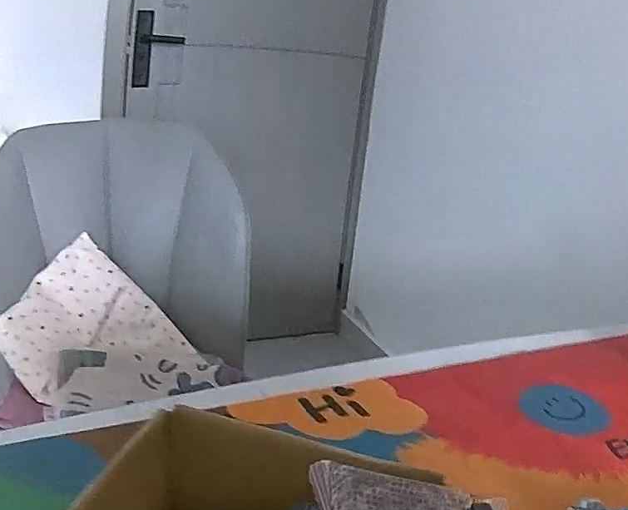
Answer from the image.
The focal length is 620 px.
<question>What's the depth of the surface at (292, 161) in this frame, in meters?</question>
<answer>2.070 m</answer>
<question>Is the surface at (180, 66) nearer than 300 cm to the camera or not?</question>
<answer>Yes</answer>
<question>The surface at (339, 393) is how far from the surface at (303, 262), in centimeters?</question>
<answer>167.5 cm</answer>
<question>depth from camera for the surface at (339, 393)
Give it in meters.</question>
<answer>0.549 m</answer>
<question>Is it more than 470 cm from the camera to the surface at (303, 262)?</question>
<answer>No</answer>
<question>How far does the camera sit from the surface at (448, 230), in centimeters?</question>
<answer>171.0 cm</answer>
